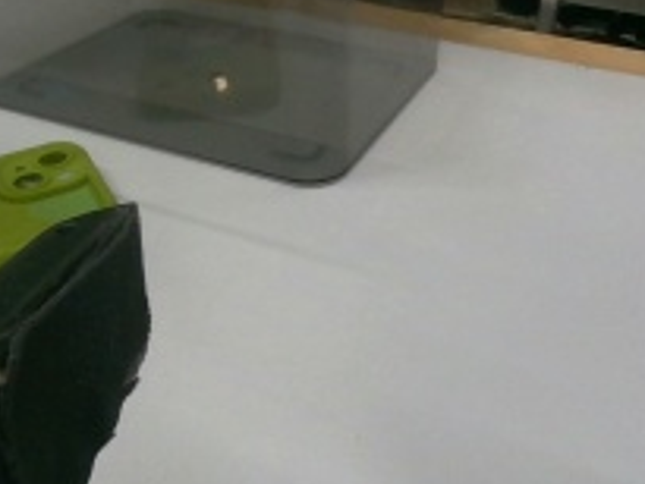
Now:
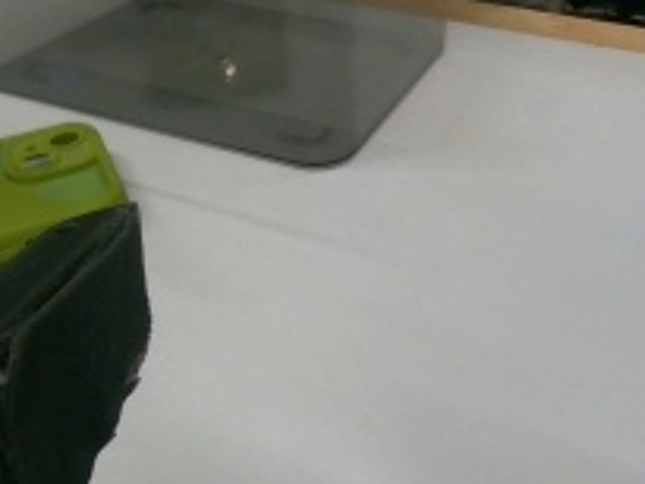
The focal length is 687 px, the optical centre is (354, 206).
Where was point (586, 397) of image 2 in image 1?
[576, 413]
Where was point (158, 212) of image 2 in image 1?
[152, 227]
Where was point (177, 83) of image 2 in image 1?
[172, 99]
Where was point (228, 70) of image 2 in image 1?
[221, 87]
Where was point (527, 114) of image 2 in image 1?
[517, 133]
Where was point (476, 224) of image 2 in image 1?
[468, 241]
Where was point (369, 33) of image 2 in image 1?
[363, 51]
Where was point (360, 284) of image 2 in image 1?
[352, 300]
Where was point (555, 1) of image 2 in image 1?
[545, 20]
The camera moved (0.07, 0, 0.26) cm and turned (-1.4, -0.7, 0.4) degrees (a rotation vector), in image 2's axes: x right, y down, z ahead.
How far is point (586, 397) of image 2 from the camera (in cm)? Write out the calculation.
In image 1: (576, 413)
Lens distortion: small
Without the rotation = (576, 413) rotated by (1.4, 0.7, -0.4) degrees = (585, 394)
Parallax in y = 394 - 397 = -3 px, too small to triangulate
Depth ≈ 20.3 cm
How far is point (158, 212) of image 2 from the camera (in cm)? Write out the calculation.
In image 1: (152, 227)
Lens distortion: small
Without the rotation = (152, 227) rotated by (1.4, 0.7, -0.4) degrees = (161, 212)
Parallax in x = 161 - 158 = 3 px, too small to triangulate
Depth ≈ 27.8 cm
